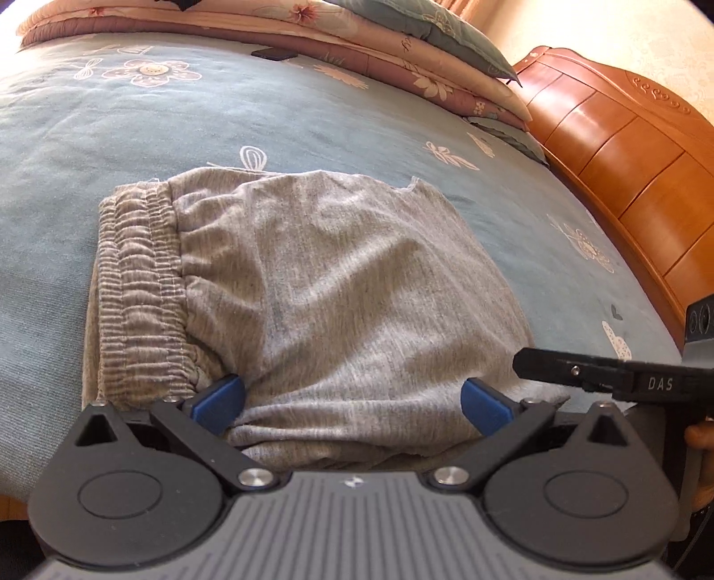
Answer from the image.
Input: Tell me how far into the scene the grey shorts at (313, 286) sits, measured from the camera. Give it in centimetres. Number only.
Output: 17.4
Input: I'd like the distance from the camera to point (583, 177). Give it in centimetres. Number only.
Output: 93.4
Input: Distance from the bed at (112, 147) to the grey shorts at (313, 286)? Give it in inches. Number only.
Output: 9.6
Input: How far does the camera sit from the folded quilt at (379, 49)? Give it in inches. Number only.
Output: 31.1
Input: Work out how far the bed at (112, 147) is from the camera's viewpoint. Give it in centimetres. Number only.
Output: 22.0
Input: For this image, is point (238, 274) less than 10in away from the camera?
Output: yes
